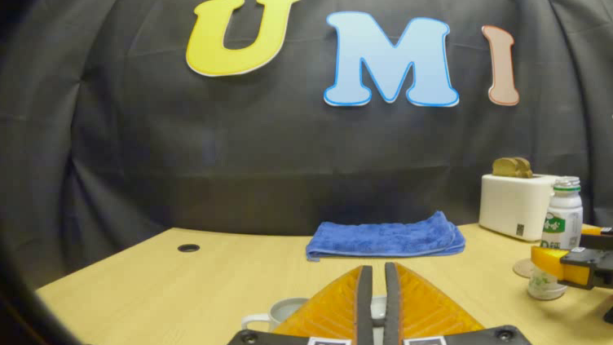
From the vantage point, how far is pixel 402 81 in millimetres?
649

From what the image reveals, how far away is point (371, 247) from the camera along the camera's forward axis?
1.796 ft

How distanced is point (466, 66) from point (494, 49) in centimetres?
16.0

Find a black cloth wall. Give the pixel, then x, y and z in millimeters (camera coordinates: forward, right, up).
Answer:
[355, 155], at (672, 129, 51)

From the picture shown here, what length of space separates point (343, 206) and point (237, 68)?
0.532 meters

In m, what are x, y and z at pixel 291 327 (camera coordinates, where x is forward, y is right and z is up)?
(0.075, -0.009, -0.060)

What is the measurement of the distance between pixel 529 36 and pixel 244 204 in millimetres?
1240

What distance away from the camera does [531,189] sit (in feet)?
1.371

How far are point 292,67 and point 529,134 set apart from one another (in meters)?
0.819

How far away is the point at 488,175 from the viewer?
591mm

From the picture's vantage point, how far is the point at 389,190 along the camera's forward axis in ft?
2.228

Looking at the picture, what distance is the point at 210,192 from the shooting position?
27.87 inches

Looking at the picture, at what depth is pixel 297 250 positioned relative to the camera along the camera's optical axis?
0.614 meters

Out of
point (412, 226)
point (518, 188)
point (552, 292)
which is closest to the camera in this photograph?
point (552, 292)

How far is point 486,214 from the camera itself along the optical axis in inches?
23.53

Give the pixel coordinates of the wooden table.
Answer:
(176, 302)

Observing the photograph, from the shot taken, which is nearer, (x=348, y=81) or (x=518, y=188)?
(x=518, y=188)

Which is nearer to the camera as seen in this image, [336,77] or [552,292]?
[552,292]

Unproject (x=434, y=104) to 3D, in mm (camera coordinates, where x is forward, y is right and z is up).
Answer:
(647, 355, 219)
